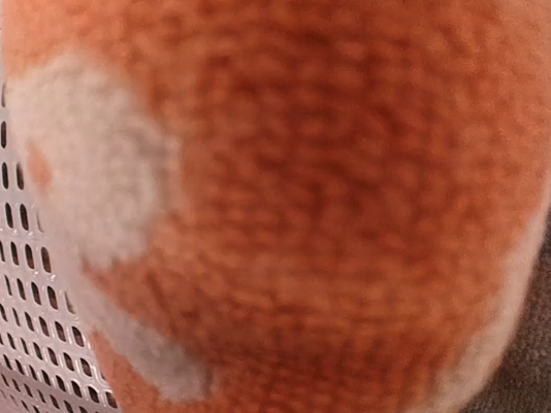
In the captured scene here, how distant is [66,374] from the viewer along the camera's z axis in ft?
0.432

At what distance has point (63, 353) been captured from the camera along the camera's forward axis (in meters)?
0.129

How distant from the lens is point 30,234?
117mm

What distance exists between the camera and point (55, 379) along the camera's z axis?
134 mm

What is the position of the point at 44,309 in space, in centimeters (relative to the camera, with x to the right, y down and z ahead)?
(-10.0, 4.4, 12.5)

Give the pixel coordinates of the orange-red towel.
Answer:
(293, 211)

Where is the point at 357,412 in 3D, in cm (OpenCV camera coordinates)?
(1.3, 3.3, 4.8)

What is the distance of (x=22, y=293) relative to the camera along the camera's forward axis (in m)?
0.127

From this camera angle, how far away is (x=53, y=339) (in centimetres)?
12.8

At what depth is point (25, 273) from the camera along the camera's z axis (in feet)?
0.399

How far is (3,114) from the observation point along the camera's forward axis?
106 mm
